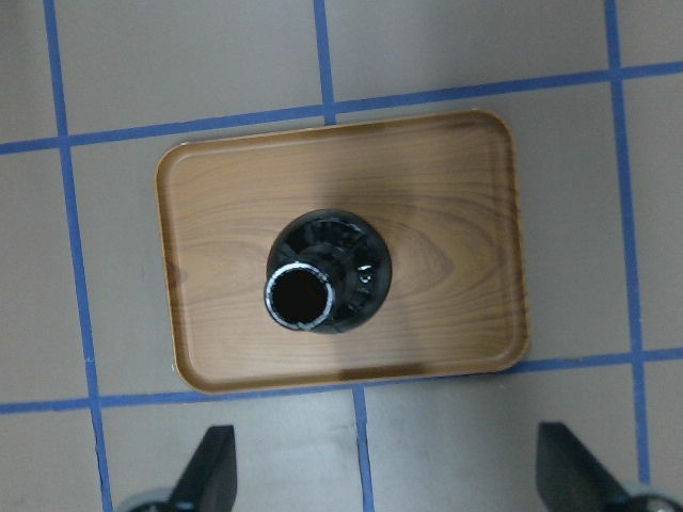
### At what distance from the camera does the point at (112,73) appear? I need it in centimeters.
around 44.0 cm

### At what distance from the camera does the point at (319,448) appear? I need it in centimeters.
around 44.5 cm

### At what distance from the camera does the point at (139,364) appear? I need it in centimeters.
around 45.1 cm

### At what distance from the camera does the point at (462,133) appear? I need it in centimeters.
around 42.3 cm

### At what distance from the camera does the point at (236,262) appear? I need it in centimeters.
around 43.9 cm

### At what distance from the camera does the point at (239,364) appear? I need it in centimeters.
around 44.4 cm

